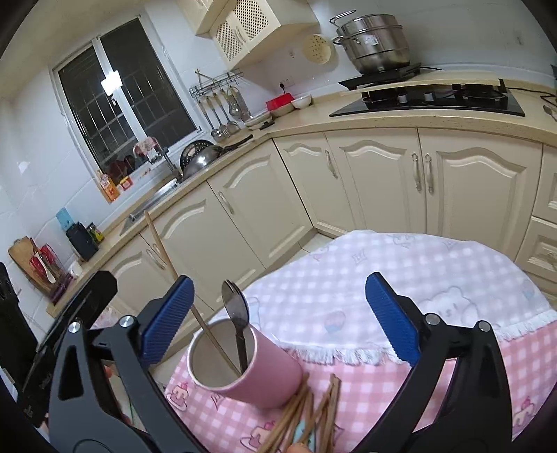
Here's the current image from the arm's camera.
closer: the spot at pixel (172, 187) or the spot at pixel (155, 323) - The spot at pixel (155, 323)
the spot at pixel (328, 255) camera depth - 13.6 inches
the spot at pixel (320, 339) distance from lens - 9.2 inches
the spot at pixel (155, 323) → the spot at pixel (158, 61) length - 75.0 inches
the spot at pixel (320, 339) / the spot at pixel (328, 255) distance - 5.8 inches
